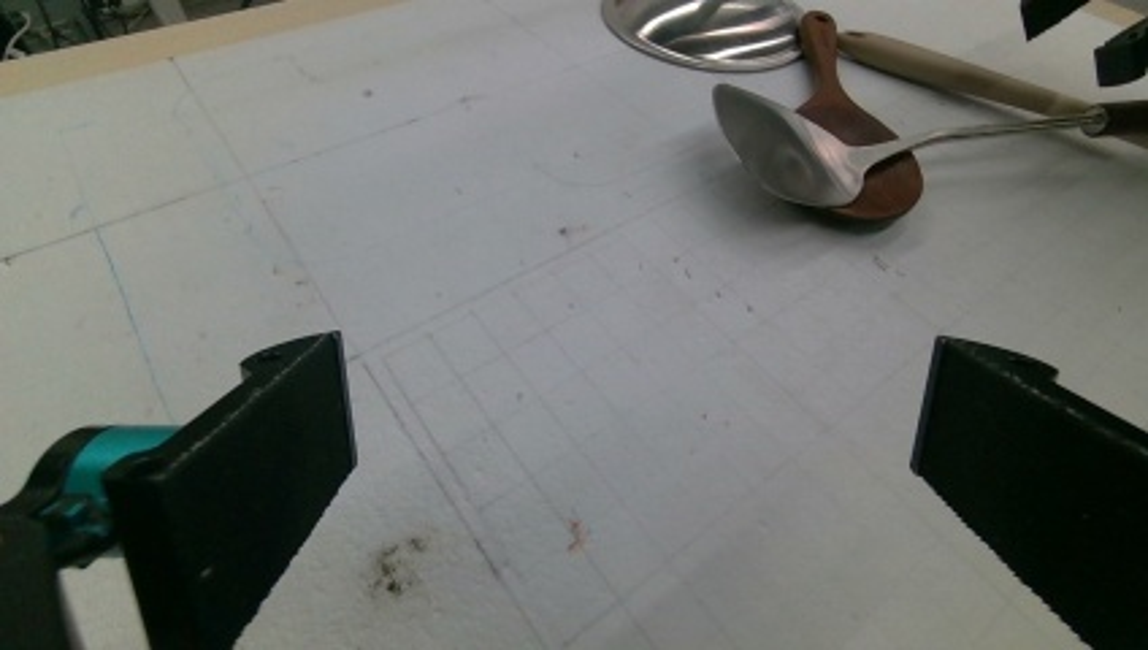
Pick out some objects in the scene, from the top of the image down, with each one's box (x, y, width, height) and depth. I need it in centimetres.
brown wooden spoon: [796, 11, 127, 214]; 28.2 cm
metal ladle: [712, 84, 436, 125]; 26.8 cm

